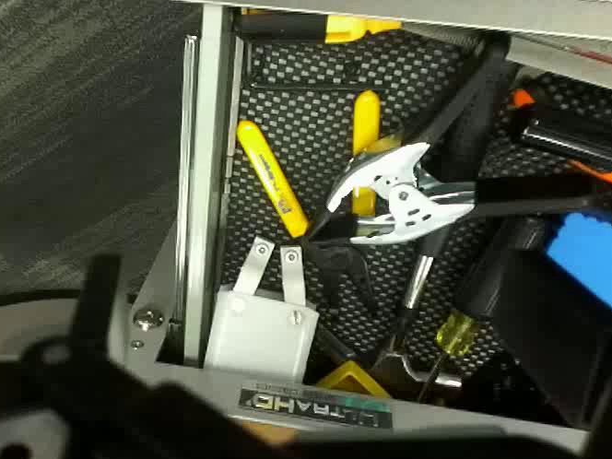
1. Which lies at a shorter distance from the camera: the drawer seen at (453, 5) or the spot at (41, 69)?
The drawer seen at (453, 5).
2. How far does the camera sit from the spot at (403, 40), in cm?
37.6 cm.
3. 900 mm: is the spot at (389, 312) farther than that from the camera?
No.
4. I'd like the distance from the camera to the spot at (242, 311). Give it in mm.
441 mm.
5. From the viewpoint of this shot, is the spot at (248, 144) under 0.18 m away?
No.
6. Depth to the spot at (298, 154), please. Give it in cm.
41.3 cm.
